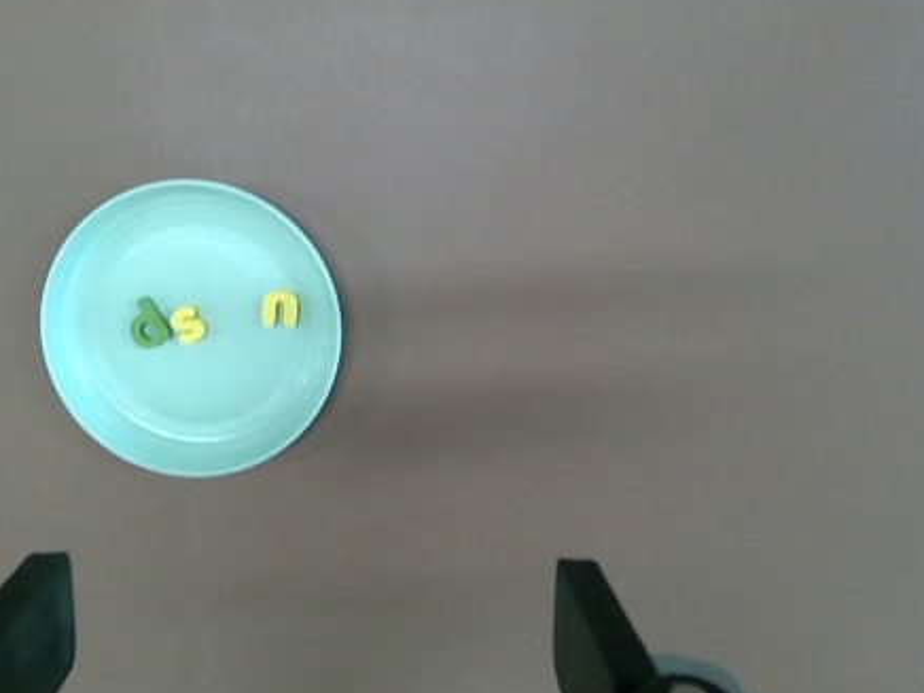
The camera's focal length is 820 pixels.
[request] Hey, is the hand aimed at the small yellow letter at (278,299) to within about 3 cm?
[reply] no
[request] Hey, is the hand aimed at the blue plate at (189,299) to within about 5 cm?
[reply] no
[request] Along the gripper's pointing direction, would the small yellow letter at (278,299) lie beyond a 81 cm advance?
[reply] no
